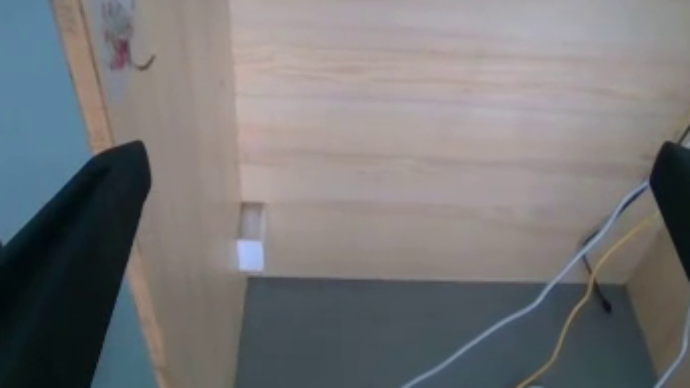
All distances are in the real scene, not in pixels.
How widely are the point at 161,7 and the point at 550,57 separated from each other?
58.7 centimetres

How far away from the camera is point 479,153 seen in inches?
39.87

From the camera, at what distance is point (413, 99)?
3.064ft

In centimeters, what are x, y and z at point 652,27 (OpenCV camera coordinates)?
(39.7, -21.3, 86.5)

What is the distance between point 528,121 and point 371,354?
0.458 meters

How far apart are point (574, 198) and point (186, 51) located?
745 mm

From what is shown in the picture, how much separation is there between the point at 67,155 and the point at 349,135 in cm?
73.6

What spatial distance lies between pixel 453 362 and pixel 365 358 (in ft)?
0.487

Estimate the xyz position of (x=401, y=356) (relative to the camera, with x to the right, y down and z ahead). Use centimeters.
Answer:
(9.5, 27.5, 112.5)

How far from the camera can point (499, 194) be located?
107.7 centimetres

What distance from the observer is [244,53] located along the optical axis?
2.844 feet

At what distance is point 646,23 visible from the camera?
860 mm

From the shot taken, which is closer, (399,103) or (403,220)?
(399,103)

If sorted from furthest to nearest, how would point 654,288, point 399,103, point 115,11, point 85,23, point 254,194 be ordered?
point 654,288 > point 254,194 > point 399,103 > point 115,11 > point 85,23

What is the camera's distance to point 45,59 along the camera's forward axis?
62.33 inches

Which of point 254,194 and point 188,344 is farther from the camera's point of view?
point 254,194

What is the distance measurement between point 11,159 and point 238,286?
658 millimetres

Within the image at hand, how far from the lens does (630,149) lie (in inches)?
40.04

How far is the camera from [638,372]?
3.764 feet

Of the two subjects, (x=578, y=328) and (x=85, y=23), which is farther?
(x=578, y=328)

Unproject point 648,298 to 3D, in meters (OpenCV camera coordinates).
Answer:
(0.533, 0.187, 1.177)

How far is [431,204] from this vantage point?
1.085 meters

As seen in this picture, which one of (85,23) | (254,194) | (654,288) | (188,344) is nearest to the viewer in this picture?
(85,23)
